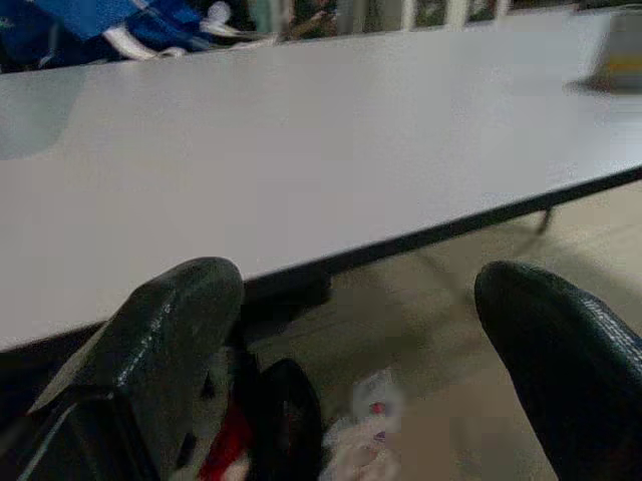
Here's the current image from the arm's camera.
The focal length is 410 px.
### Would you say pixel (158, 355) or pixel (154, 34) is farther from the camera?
Pixel (154, 34)

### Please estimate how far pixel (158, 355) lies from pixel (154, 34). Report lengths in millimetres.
947 mm

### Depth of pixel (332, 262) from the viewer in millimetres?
221 mm

